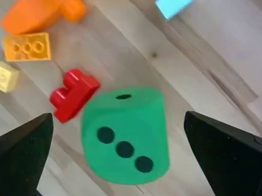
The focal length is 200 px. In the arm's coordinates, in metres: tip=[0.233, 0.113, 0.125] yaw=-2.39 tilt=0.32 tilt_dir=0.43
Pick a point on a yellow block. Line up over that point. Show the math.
Yellow block: at (3, 78)
Where the gripper would land: (147, 78)
Gap right in the image ≈ -0.189 m
Gap up in the image ≈ -0.007 m
Image right, in the arm's axes = (cos(yaw), sin(yaw)) = (cos(-2.39), sin(-2.39)) = (-0.731, -0.683)
Image up, in the arm's axes = (-sin(yaw), cos(yaw)) = (0.683, -0.731)
Move = gap right × image right + gap up × image up = -0.189 × (-0.731, -0.683) + (-0.007) × (0.683, -0.731) = (0.133, 0.134) m
New position = tip + move = (0.233, 0.113) + (0.133, 0.134) = (0.366, 0.247) m
Distance to move = √(0.133² + 0.134²) = 0.189 m
Lined up before moving (within 0.02 m)? 0.189 ≥ 0.02, so no
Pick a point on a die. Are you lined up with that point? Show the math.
Die: at (123, 135)
Where the gripper would land: (147, 78)
Gap right in the image ≈ -0.011 m
Gap up in the image ≈ -0.039 m
Image right, in the arm's axes = (cos(yaw), sin(yaw)) = (cos(-2.39), sin(-2.39)) = (-0.731, -0.683)
Image up, in the arm's axes = (-sin(yaw), cos(yaw)) = (0.683, -0.731)
Move = gap right × image right + gap up × image up = -0.011 × (-0.731, -0.683) + (-0.039) × (0.683, -0.731) = (-0.019, 0.036) m
New position = tip + move = (0.233, 0.113) + (-0.019, 0.036) = (0.214, 0.149) m
Distance to move = √((-0.019)² + 0.036²) = 0.041 m
Lined up (within 0.02 m)? 0.041 ≥ 0.02, so no
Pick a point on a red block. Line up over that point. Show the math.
Red block: at (74, 94)
Where the gripper would land: (147, 78)
Gap right in the image ≈ -0.081 m
Gap up in the image ≈ -0.018 m
Image right, in the arm's axes = (cos(yaw), sin(yaw)) = (cos(-2.39), sin(-2.39)) = (-0.731, -0.683)
Image up, in the arm's axes = (-sin(yaw), cos(yaw)) = (0.683, -0.731)
Move = gap right × image right + gap up × image up = -0.081 × (-0.731, -0.683) + (-0.018) × (0.683, -0.731) = (0.047, 0.068) m
New position = tip + move = (0.233, 0.113) + (0.047, 0.068) = (0.280, 0.181) m
Distance to move = √(0.047² + 0.068²) = 0.083 m
Lined up before moving (within 0.02 m)? 0.083 ≥ 0.02, so no
